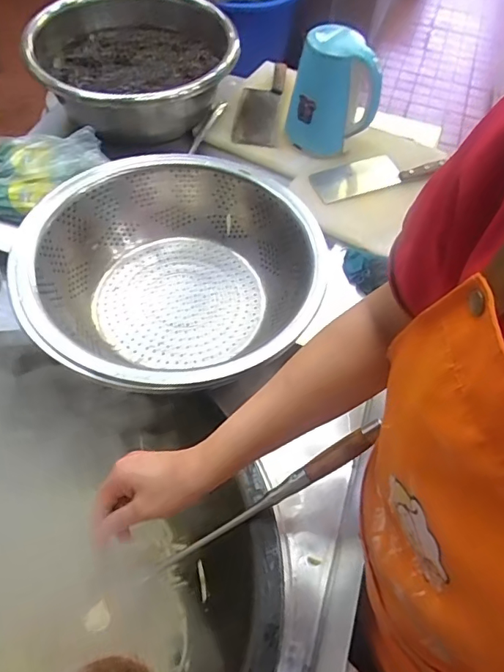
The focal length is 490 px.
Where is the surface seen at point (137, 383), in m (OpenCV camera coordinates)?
(-0.144, 0.060, 0.610)

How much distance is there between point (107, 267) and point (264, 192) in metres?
0.303

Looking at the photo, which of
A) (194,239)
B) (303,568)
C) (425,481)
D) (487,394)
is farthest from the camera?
(194,239)

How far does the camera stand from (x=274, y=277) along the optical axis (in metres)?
0.854

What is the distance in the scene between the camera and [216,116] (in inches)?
46.19

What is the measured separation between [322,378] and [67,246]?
1.683ft

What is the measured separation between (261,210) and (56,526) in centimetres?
64.2

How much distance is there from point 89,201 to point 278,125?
22.50 inches

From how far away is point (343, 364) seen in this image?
0.486 metres

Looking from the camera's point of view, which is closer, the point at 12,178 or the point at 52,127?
the point at 12,178

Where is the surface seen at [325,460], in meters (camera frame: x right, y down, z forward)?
(0.095, 0.161, 0.626)

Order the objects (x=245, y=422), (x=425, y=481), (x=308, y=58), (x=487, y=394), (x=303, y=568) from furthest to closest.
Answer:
1. (x=308, y=58)
2. (x=303, y=568)
3. (x=245, y=422)
4. (x=425, y=481)
5. (x=487, y=394)

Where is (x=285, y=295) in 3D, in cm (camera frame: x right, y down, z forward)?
(5.5, -6.7, 80.5)

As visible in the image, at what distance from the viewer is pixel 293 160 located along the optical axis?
1.118m

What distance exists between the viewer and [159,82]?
1.121 metres

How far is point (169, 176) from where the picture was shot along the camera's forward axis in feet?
2.827

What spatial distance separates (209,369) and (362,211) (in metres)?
0.577

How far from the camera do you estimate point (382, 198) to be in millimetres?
1035

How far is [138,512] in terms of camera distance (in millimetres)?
462

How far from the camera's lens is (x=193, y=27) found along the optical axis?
116.8cm

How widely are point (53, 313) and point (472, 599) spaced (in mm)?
616

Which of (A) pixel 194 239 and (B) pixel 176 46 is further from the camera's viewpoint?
(B) pixel 176 46
